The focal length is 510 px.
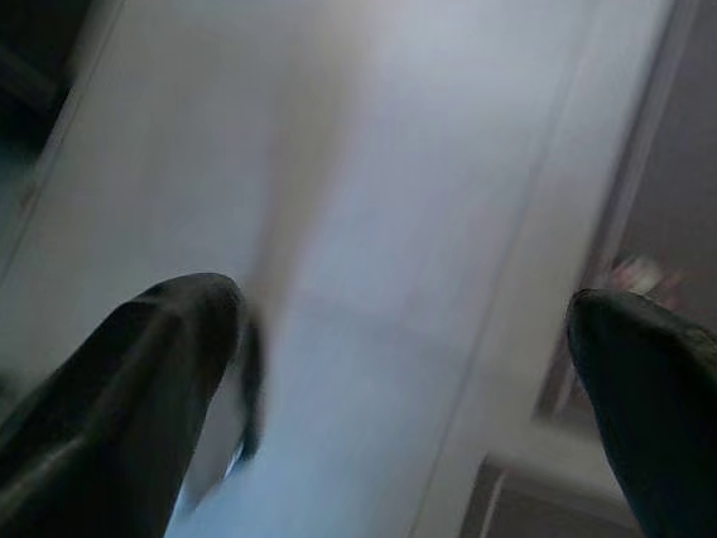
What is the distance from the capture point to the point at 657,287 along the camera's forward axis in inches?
26.50

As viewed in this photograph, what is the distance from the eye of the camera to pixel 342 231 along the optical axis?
2.130 feet

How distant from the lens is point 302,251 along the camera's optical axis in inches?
25.50

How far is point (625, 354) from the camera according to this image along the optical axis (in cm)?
8.0

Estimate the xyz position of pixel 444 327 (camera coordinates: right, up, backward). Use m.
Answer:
(0.110, -0.075, -0.651)

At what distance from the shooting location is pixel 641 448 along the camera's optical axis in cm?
7.7

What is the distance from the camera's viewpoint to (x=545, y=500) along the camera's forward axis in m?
0.633

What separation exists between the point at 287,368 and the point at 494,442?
0.894 feet

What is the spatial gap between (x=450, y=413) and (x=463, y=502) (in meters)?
0.106

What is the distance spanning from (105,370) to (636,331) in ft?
0.247

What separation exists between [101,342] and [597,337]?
80 millimetres

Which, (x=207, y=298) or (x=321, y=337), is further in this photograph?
(x=321, y=337)

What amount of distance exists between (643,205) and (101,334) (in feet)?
2.418

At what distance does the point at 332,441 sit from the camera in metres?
0.626

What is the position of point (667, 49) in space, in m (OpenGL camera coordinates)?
(0.419, 0.298, -0.680)

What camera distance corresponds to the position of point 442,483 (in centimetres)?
62.8

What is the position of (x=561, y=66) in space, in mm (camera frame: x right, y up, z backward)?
(271, 271, -672)

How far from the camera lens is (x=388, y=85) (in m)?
0.657

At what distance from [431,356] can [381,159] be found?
25.8 centimetres

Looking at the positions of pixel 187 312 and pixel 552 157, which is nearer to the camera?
pixel 187 312

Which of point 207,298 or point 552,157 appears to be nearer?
point 207,298
